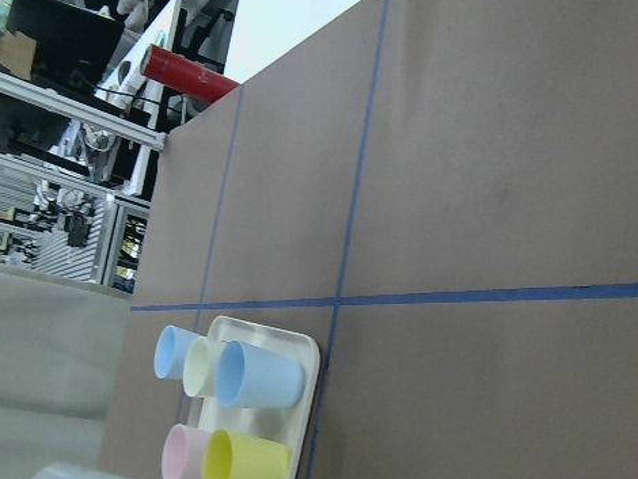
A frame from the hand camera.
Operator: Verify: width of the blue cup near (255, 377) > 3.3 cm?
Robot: Yep
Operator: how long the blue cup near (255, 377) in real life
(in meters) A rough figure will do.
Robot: 0.10 m
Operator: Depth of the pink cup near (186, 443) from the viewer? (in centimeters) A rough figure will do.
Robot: 75 cm
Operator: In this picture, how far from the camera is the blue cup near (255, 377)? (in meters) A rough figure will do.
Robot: 0.67 m
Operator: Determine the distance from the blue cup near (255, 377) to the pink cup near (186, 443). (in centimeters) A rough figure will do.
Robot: 15 cm
